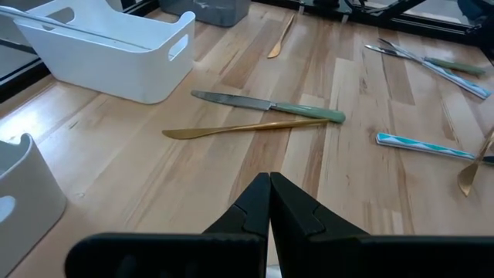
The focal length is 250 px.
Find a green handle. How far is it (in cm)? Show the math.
Location: (312, 112)
Endpoints: (275, 104), (345, 118)
Size in the image = sqrt((345 - 275)^2 + (118 - 104)^2) = 71 px
Physical size: about 9.6 cm
Depth = focal length * physical size / size in the image = 250 * 9.6 / 71 = 33.8 cm
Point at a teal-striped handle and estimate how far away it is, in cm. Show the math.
Location: (384, 139)
Endpoints: (376, 138), (469, 153)
Size in the image = sqrt((469 - 376)^2 + (153 - 138)^2) = 94 px
Physical size: about 11.9 cm
Depth = focal length * physical size / size in the image = 250 * 11.9 / 94 = 31.6 cm
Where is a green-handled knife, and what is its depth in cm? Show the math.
Location: (235, 100)
Endpoints: (191, 93), (345, 117)
Size in the image = sqrt((345 - 191)^2 + (117 - 93)^2) = 156 px
Physical size: about 21.5 cm
Depth = focal length * physical size / size in the image = 250 * 21.5 / 156 = 34.5 cm
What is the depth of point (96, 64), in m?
0.30
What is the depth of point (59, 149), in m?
0.27
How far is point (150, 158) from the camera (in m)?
0.27
